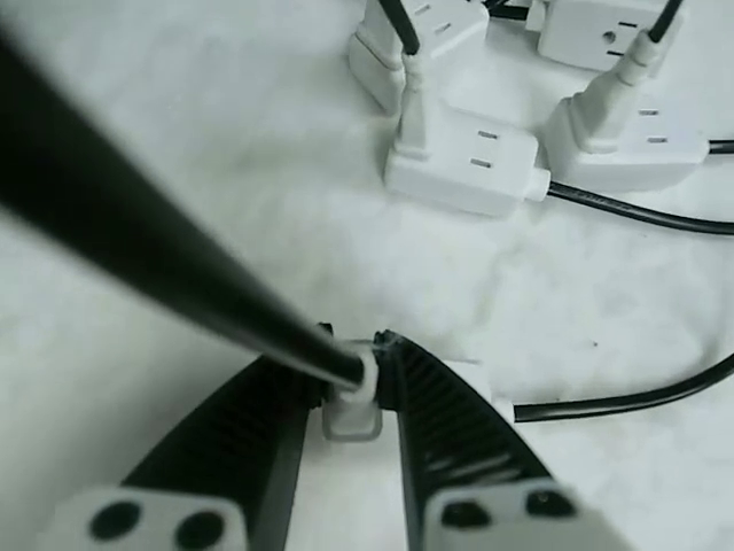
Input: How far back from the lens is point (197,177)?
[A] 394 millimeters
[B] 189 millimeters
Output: B
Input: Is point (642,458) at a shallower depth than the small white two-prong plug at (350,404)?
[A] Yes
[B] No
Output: B
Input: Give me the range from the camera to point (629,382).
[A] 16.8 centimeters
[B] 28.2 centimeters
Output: A
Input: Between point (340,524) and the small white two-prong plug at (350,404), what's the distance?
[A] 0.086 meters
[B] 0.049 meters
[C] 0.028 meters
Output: B
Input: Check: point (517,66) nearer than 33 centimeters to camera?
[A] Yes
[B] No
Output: A
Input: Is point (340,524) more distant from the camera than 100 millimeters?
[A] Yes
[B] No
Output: A
